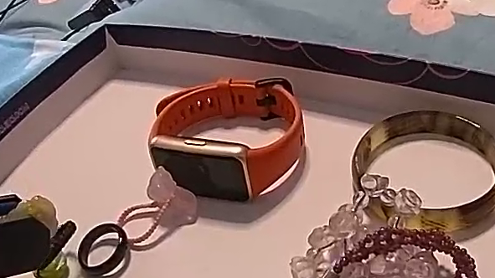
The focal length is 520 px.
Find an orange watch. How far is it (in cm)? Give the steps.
Position in the image: (213, 168)
Edges: (149, 139), (304, 139)
Apparent size = 304 - 149 = 155 px
Real size ≈ 6.2 cm
Depth = focal length · real size / apparent size = 520 · 6.2 / 155 = 20.8 cm
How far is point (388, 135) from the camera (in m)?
0.22
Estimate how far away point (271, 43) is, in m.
0.24
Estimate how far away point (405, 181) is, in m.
0.20
